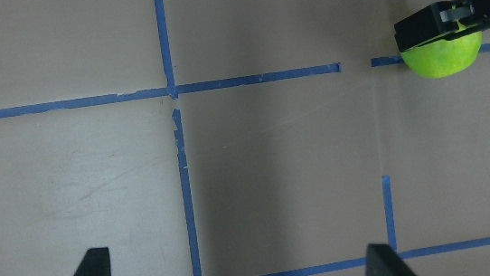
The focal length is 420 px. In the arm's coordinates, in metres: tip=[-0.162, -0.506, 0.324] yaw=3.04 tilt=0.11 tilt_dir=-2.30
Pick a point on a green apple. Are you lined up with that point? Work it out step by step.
Green apple: at (442, 52)
Spot straight below the gripper: (197, 147)
Gap right in the image ≈ 0.249 m
Gap up in the image ≈ 0.099 m
Image right, in the arm's axes = (cos(yaw), sin(yaw)) = (cos(3.04), sin(3.04)) = (-0.995, 0.101)
Image up, in the arm's axes = (-sin(yaw), cos(yaw)) = (-0.101, -0.995)
Move = gap right × image right + gap up × image up = 0.249 × (-0.995, 0.101) + 0.099 × (-0.101, -0.995) = (-0.258, -0.073) m
New position = tip + move = (-0.162, -0.506) + (-0.258, -0.073) = (-0.420, -0.579) m
Length of the move = √((-0.258)² + (-0.073)²) = 0.268 m
Lined up (within 0.02 m)? 0.268 ≥ 0.02, so no
